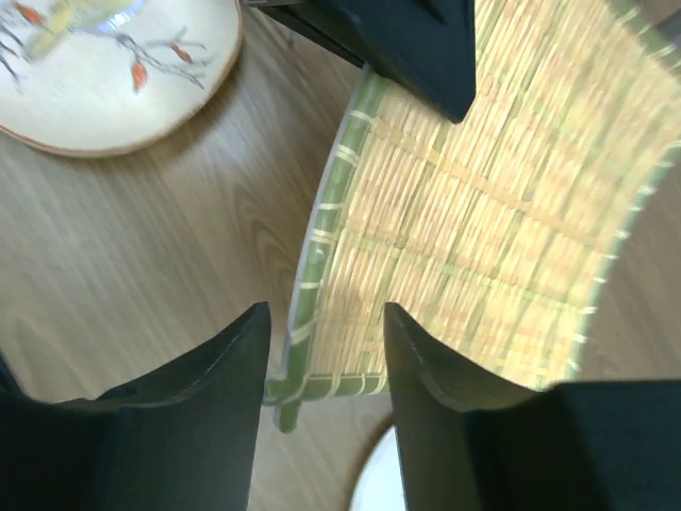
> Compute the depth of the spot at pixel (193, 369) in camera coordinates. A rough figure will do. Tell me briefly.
Maybe 9 centimetres.
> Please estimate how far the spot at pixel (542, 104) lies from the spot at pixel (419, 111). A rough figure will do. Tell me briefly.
Looks like 7 centimetres.
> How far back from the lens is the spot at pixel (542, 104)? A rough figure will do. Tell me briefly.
Depth: 19 centimetres.
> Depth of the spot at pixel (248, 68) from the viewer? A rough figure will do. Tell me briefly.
Depth: 32 centimetres.
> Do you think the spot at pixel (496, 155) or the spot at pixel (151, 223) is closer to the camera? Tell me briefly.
The spot at pixel (496, 155) sits closer.
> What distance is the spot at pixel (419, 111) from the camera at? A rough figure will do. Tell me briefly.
About 16 centimetres.
